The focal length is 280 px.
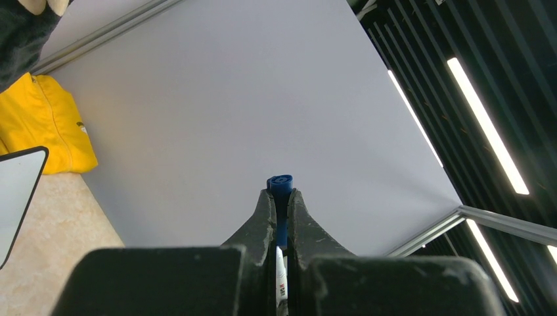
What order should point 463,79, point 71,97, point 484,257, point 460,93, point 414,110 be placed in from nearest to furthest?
point 71,97, point 463,79, point 460,93, point 414,110, point 484,257

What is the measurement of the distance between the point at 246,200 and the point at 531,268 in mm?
2995

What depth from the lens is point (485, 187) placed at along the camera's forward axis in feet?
8.325

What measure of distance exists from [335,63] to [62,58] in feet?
2.641

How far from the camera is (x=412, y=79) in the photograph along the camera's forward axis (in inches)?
106.89

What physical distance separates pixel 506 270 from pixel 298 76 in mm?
3295

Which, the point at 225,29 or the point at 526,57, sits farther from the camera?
the point at 526,57

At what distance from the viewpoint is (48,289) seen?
0.508m

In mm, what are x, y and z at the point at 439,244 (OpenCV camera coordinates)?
(2196, 1209, 3944)

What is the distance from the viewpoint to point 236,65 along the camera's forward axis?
2.813 feet

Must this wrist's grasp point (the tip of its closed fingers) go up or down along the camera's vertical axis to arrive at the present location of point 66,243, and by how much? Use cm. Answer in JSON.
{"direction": "down", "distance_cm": 16.4}

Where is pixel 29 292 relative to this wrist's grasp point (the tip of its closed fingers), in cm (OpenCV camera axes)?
(-42.9, 20.7, 32.5)

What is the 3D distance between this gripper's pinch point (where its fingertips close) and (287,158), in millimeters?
720

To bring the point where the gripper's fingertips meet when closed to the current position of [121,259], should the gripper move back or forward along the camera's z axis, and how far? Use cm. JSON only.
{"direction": "back", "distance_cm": 11.5}

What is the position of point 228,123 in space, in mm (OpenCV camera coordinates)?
(-166, -105, 859)

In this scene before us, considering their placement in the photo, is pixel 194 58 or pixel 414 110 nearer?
pixel 194 58

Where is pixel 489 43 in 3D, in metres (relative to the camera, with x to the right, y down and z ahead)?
(1.370, -0.759, 1.864)

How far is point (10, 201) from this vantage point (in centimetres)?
36.9

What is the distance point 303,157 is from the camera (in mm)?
870

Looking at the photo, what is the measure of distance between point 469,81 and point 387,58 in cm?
99.1

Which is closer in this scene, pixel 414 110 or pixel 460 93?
pixel 460 93

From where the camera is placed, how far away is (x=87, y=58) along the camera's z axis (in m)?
0.833

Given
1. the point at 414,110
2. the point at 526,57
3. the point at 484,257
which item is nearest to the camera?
the point at 526,57

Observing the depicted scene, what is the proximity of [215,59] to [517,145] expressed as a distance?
2260mm

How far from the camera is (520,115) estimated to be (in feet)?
6.190

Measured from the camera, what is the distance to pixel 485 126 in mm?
2084

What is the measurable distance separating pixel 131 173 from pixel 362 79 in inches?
29.77
